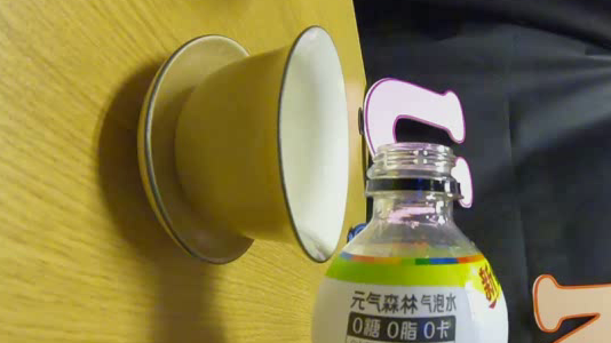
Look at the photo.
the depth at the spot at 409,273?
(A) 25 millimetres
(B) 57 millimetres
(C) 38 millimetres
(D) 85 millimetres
D
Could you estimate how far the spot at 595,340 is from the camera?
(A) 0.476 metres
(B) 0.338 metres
A
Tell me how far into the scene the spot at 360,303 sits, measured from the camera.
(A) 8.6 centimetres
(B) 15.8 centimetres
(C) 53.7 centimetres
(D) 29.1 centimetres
A
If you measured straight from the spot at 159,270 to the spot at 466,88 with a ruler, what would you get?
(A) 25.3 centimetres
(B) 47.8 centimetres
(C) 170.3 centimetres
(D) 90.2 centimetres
D
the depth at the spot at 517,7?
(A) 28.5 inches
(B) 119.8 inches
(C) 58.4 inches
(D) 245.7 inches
A
